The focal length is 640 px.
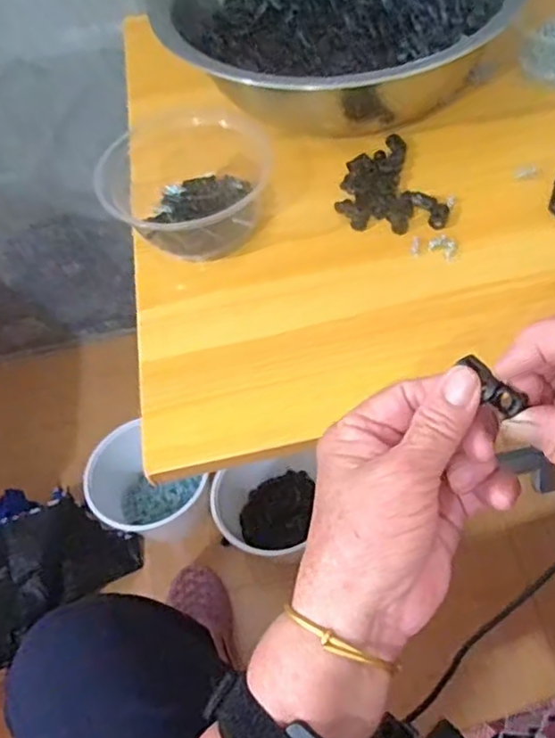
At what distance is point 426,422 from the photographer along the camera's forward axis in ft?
0.81

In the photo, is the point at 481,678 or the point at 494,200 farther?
the point at 481,678

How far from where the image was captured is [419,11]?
0.64m

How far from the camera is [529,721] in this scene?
0.32m

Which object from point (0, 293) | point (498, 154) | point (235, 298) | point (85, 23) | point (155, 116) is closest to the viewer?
point (235, 298)

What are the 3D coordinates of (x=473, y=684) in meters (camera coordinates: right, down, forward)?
(0.258, 0.416, 0.803)

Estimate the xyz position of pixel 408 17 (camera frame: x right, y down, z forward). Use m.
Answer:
(0.131, -0.347, 0.648)

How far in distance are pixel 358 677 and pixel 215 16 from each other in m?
0.63

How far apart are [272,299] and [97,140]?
1.670ft

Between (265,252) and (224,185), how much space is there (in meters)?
0.08

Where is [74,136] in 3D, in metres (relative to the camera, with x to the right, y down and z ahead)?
(-0.257, -0.297, 0.875)

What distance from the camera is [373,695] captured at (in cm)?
23.9

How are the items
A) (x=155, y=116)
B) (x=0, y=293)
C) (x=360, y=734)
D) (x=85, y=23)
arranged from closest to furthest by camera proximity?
(x=360, y=734), (x=155, y=116), (x=85, y=23), (x=0, y=293)

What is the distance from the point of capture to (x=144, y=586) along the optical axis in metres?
0.92

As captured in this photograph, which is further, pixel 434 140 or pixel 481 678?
pixel 481 678

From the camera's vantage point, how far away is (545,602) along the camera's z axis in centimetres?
78.7

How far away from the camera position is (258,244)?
52.7cm

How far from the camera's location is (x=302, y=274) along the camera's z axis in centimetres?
50.6

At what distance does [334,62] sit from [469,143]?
7.15 inches

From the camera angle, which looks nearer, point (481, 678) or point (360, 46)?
point (360, 46)

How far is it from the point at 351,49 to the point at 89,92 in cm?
35.1

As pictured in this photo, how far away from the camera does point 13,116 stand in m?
0.84

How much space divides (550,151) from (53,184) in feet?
2.18
